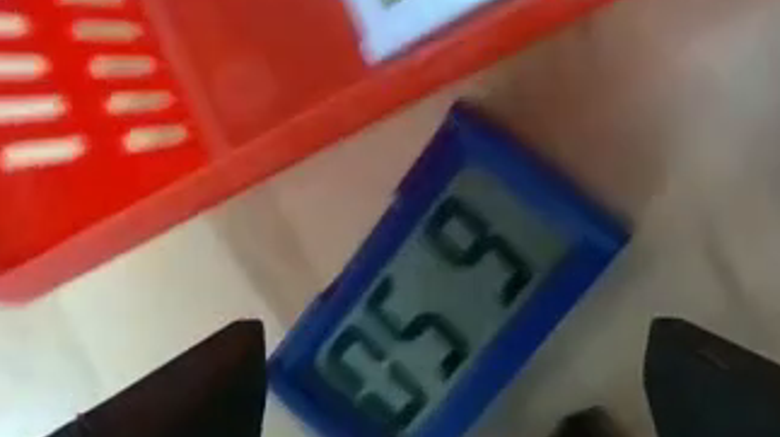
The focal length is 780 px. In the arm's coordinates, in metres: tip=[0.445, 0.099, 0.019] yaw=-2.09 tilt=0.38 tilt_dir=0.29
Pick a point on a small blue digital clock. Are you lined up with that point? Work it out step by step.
Small blue digital clock: pixel (491, 245)
Where the gripper would land: (481, 321)
Offset right in the picture ≈ 0.001 m
Offset up in the picture ≈ 0.012 m
Picture right, in the arm's axes = (cos(yaw), sin(yaw)) = (cos(-2.09), sin(-2.09)) = (-0.496, -0.868)
Picture up, in the arm's axes = (-sin(yaw), cos(yaw)) = (0.868, -0.496)
Move = offset right × picture right + offset up × picture up = 0.001 × (-0.496, -0.868) + 0.012 × (0.868, -0.496) = (0.010, -0.007) m
Target = tip + move = (0.445, 0.099) + (0.010, -0.007) = (0.455, 0.092) m
Distance to move = √(0.010² + (-0.007)²) = 0.012 m
Lined up (within 0.02 m)? 0.012 < 0.02, so yes
